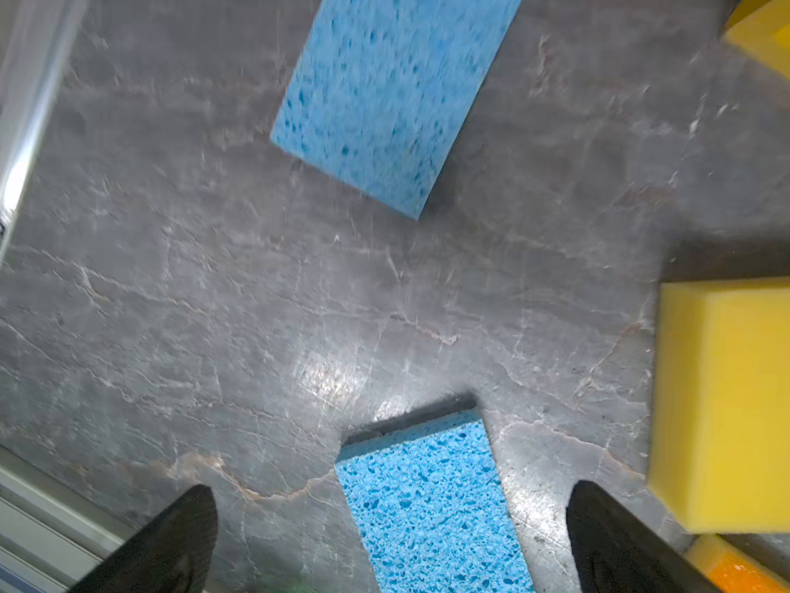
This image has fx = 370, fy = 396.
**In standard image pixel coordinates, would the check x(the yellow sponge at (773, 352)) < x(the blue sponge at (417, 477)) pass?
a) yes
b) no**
b

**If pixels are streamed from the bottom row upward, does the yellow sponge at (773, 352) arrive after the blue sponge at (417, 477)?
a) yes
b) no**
a

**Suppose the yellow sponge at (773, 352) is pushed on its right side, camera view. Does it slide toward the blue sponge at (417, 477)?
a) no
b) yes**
b

